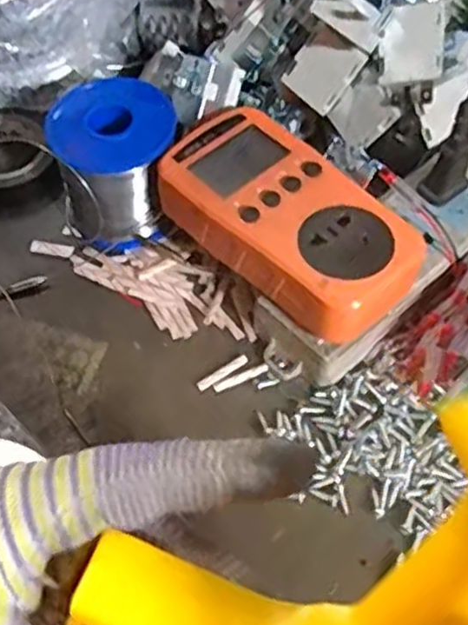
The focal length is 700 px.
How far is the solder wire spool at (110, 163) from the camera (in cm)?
37.8
